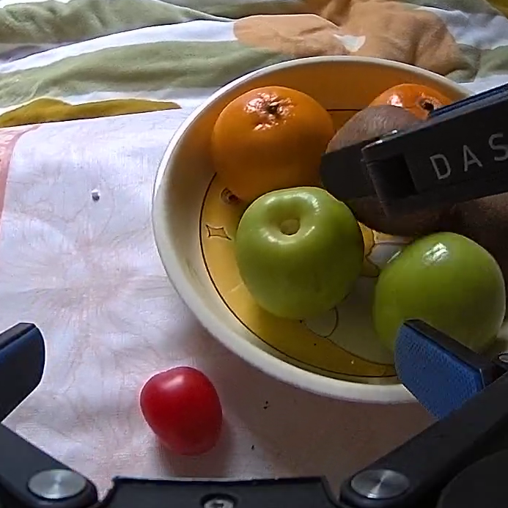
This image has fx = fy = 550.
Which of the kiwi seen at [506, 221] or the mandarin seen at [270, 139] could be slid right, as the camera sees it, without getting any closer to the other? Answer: the kiwi
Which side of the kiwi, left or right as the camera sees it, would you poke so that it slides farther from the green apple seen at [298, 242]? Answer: left
